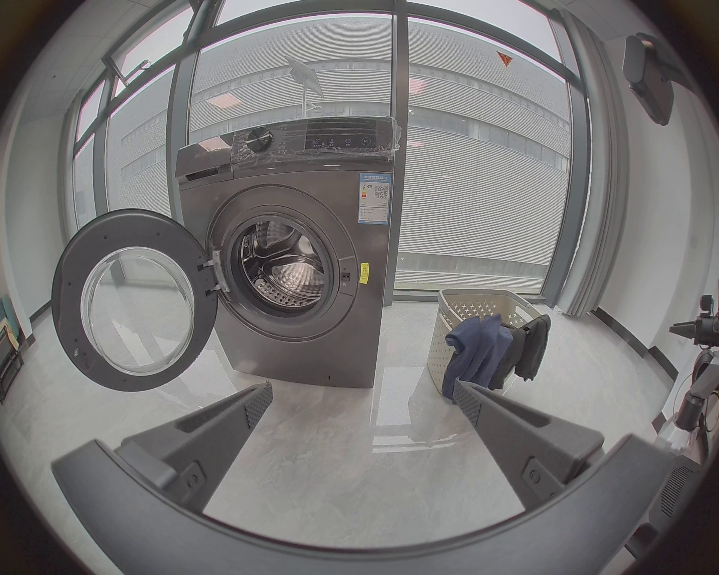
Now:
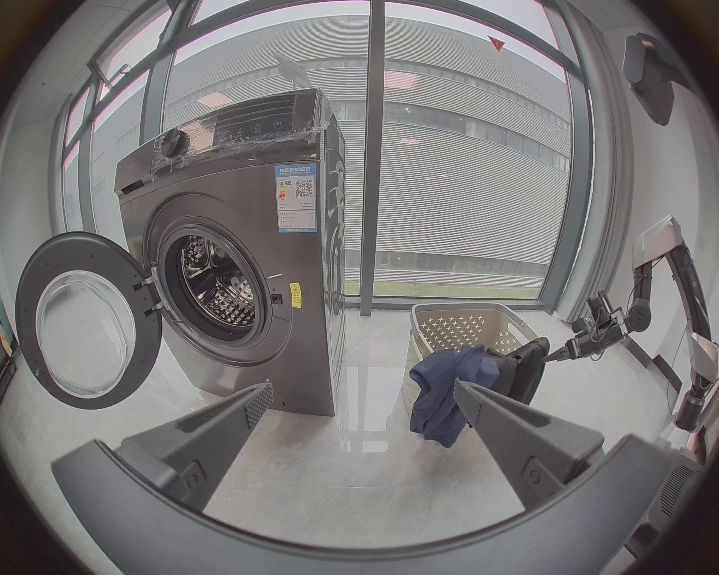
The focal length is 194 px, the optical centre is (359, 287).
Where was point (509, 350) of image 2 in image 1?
[518, 326]
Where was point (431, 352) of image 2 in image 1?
[462, 320]
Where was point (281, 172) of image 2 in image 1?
[364, 177]
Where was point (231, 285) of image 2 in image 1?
[274, 274]
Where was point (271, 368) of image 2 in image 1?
[327, 341]
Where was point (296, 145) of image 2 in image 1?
[376, 159]
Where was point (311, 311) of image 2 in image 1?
[372, 288]
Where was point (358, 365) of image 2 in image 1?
[386, 346]
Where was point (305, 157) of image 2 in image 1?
[382, 169]
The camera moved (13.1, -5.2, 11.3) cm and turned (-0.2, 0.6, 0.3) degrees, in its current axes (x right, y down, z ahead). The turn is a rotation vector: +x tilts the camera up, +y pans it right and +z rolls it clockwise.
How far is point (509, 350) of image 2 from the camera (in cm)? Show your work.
Match in image 1: (518, 326)
Lens distortion: too large to triangulate
Estimated depth ~ 55.4 cm
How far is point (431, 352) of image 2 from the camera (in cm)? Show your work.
Match in image 1: (462, 320)
Lens distortion: too large to triangulate
Estimated depth ~ 41.4 cm
